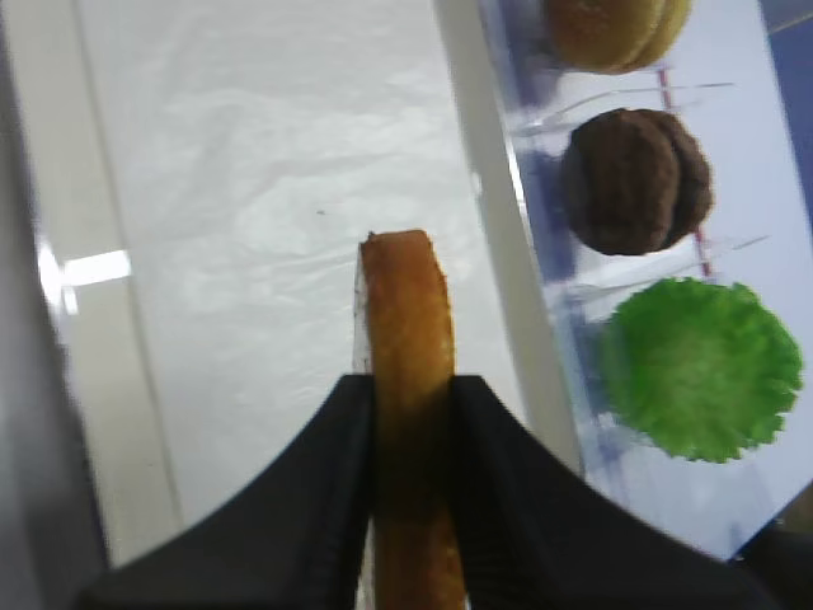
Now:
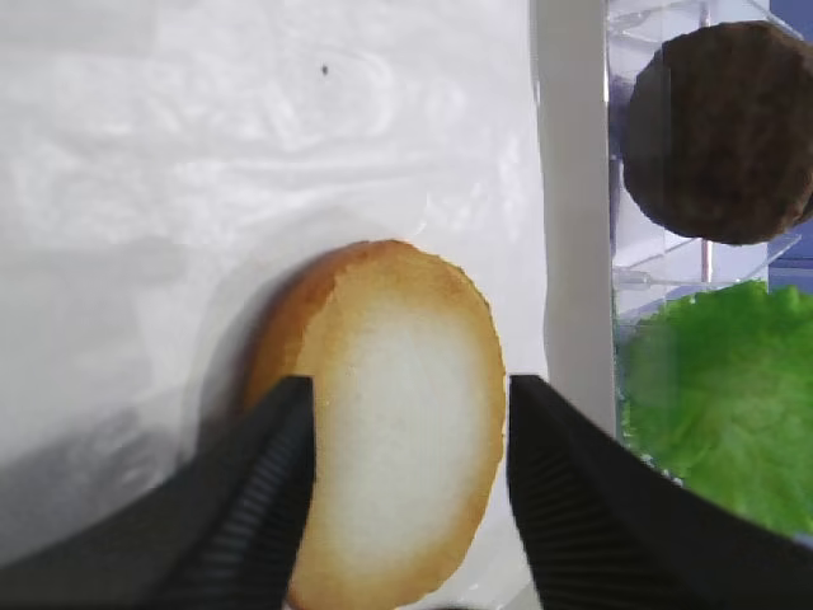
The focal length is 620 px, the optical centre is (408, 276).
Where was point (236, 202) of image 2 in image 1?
[281, 283]
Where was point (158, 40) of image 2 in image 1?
[238, 220]
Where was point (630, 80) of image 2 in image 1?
[561, 158]
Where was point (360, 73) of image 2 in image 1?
[341, 207]
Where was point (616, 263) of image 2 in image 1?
[580, 282]
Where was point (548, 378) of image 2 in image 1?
[515, 362]
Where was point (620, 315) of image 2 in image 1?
[587, 318]
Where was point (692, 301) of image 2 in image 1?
[631, 300]
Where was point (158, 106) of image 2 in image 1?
[240, 248]
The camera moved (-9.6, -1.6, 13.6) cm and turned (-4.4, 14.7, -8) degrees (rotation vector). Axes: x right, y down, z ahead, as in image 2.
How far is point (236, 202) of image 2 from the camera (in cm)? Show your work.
Same point in image 1: (281, 283)
Lens distortion: small
Without the rotation = (281, 283) rotated by (4.4, -14.7, 8) degrees = (105, 202)
Shift in x = 105 − 236 = -131 px
Pixels from centre = 105 − 408 = -303 px
Depth = (focal length × move right − pixels from centre × move ahead) ÷ shift = (620 × (-9.6) − (-303) × 13.6) ÷ (-131) = (-5952 − (-4120.8)) ÷ (-131) = -1831.2 ÷ (-131) = 14.0 cm
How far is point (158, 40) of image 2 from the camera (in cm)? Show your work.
Same point in image 1: (238, 220)
Lens distortion: small
Without the rotation = (238, 220) rotated by (4.4, -14.7, 8) degrees = (61, 124)
Shift in x = 61 − 158 = -97 px
Pixels from centre = 61 − 408 = -347 px
Depth = (focal length × move right − pixels from centre × move ahead) ÷ shift = (620 × (-9.6) − (-347) × 13.6) ÷ (-97) = (-5952 − (-4719.2)) ÷ (-97) = -1232.8 ÷ (-97) = 12.7 cm
